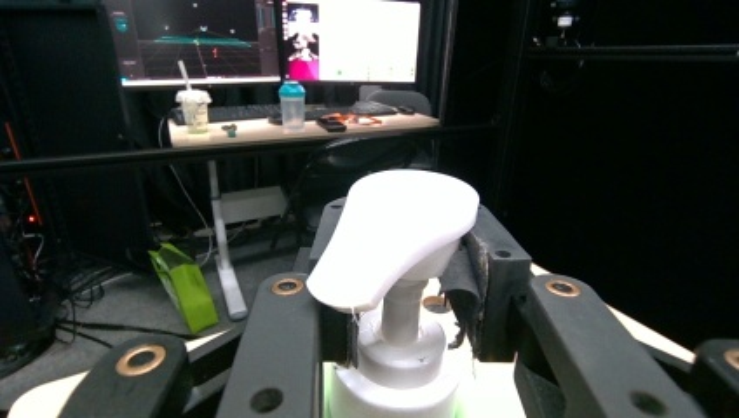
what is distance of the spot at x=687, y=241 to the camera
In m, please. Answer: Roughly 1.076 metres from the viewpoint.
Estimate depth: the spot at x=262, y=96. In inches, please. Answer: The camera is 66.5 inches from the spot at x=262, y=96.
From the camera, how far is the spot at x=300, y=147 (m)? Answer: The camera is 1.169 metres from the spot at x=300, y=147.
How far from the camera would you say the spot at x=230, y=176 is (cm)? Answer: It's roughly 183.7 centimetres from the lens.
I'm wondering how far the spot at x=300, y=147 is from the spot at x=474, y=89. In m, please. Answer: Looks like 0.734 metres.
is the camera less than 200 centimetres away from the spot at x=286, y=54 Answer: yes
